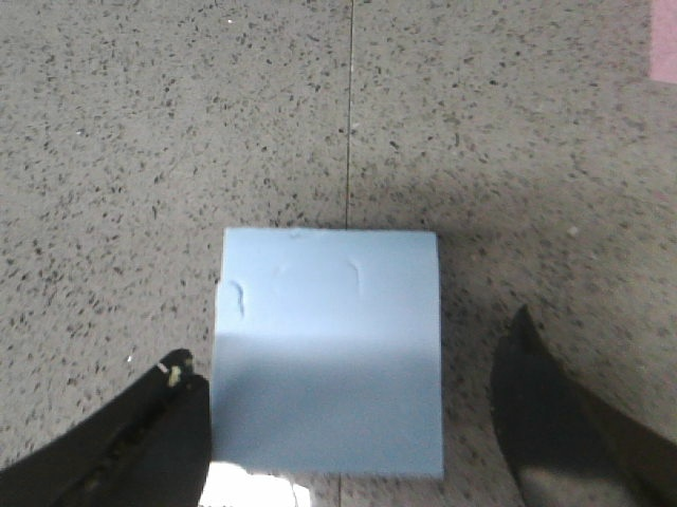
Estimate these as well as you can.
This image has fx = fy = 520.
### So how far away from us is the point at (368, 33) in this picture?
Approx. 22.3 centimeters

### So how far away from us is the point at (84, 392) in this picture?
Approx. 18.9 centimeters

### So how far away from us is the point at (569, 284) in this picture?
Approx. 19.8 centimeters

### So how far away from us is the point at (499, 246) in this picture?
Approx. 20.1 centimeters

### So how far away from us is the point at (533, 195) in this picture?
Approx. 20.6 centimeters

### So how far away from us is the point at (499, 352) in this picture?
Approx. 11.5 centimeters

